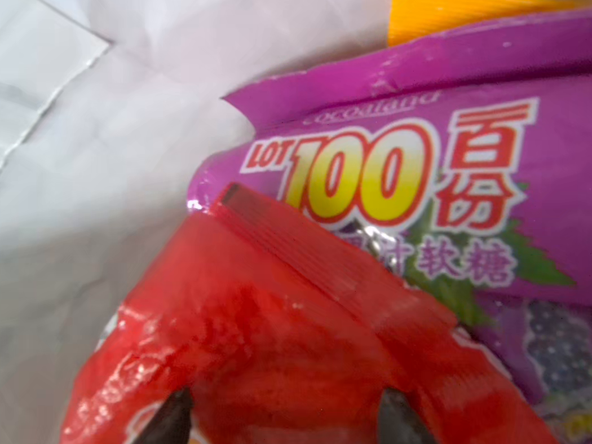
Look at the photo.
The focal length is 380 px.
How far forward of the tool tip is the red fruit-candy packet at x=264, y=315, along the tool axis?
0.7 cm ahead.

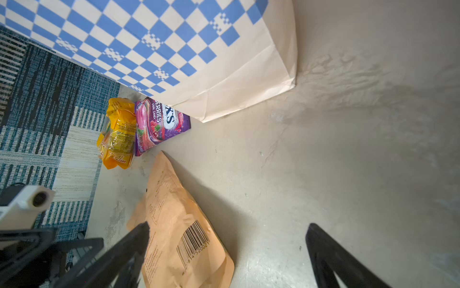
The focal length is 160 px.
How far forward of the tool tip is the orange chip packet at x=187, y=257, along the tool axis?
4.8 cm ahead.

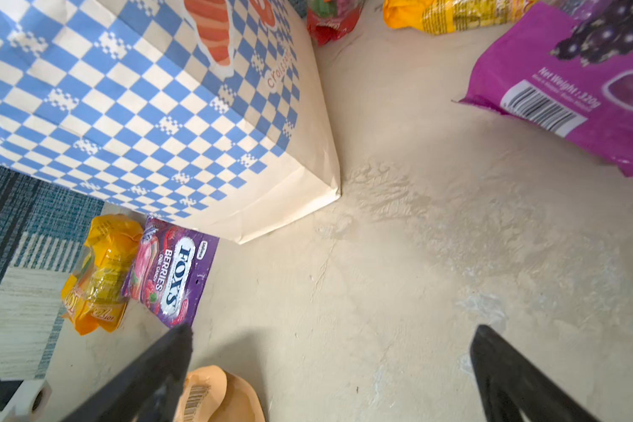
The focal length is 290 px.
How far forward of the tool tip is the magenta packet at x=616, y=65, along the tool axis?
11.5 cm ahead.

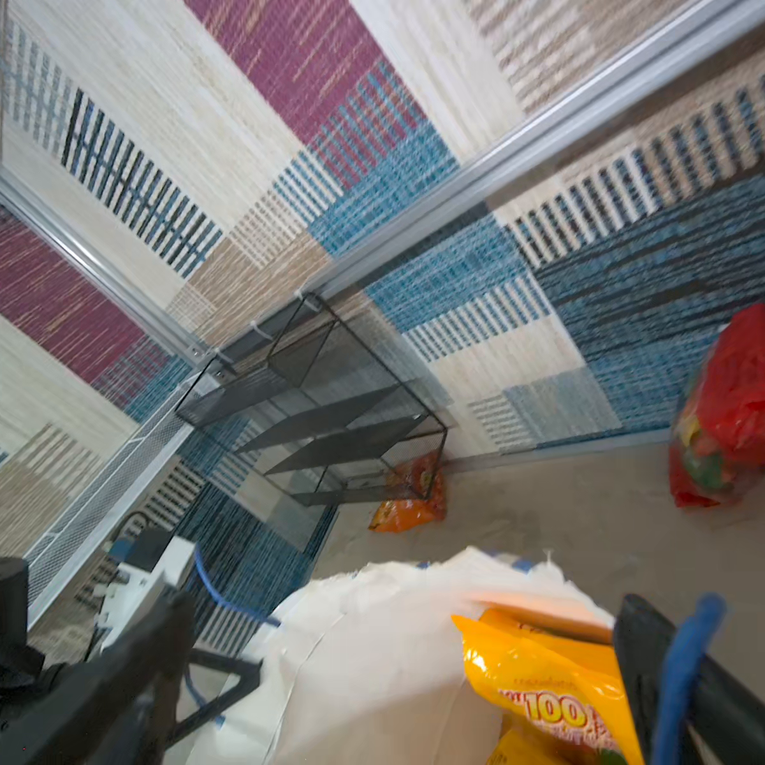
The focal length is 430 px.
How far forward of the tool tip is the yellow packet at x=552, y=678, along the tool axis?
8.6 cm ahead.

